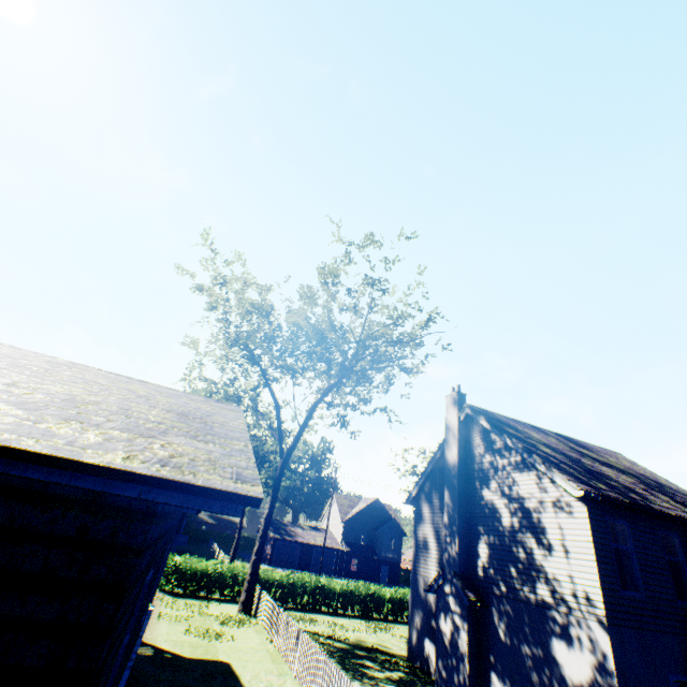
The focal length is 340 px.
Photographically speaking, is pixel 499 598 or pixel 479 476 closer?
pixel 499 598

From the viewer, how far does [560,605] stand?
10797 mm

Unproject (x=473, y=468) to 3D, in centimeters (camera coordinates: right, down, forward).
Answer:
(615, 589, 1619)

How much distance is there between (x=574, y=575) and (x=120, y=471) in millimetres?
13878

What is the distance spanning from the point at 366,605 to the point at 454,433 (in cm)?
1652

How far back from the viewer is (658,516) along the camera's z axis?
11852 mm

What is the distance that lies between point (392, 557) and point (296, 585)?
3348 cm

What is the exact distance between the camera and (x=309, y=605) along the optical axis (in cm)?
2372

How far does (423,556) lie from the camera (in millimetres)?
17531

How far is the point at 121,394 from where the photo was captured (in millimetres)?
4586

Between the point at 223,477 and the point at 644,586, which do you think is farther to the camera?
the point at 644,586

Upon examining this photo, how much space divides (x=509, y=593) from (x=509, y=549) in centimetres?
142

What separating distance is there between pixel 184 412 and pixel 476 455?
49.7 ft

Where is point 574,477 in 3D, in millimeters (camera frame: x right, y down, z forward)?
(8029, 4638, 11922)

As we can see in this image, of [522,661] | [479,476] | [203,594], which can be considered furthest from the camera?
[203,594]

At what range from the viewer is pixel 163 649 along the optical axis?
12359 millimetres

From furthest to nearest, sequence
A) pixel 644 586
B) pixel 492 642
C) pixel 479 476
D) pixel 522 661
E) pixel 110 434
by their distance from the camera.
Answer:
pixel 479 476, pixel 492 642, pixel 522 661, pixel 644 586, pixel 110 434

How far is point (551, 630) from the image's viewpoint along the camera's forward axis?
35.5 ft

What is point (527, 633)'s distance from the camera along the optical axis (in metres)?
11.5

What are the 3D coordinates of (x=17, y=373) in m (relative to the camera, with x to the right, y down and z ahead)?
(-3.69, 0.33, 3.89)

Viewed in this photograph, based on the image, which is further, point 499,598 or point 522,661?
point 499,598

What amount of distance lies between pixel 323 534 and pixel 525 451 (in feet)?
157

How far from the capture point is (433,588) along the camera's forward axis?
1520 cm
